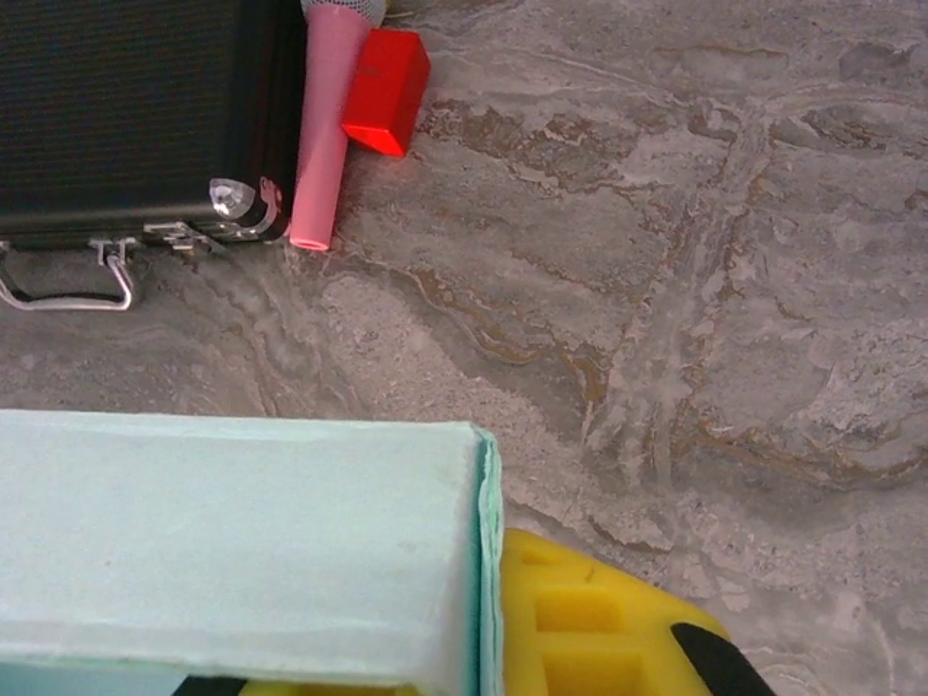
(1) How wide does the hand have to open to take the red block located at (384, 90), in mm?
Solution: 40 millimeters wide.
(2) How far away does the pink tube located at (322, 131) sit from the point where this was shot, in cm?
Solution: About 31.2 centimeters.
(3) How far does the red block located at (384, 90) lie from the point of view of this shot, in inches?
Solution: The depth is 12.0 inches.
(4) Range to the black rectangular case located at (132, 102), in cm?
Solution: Maybe 29.6 centimeters.
